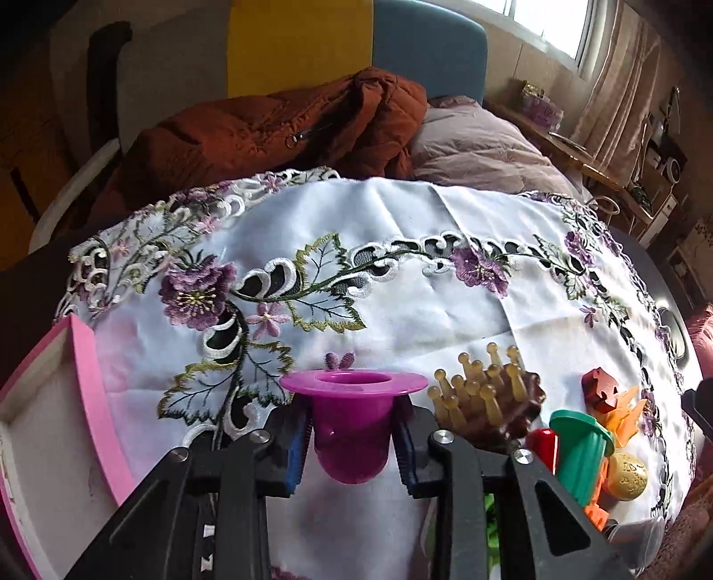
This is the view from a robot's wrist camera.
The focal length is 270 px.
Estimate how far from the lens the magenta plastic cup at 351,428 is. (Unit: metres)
Approx. 0.09 metres
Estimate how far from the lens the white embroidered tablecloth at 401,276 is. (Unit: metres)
Approx. 0.20 metres
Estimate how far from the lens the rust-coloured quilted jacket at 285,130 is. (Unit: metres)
Approx. 0.39 metres
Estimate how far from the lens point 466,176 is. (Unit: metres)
Approx. 0.39 metres
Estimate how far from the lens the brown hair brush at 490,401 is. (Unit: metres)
Approx. 0.10 metres
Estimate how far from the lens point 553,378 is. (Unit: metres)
Approx. 0.17 metres
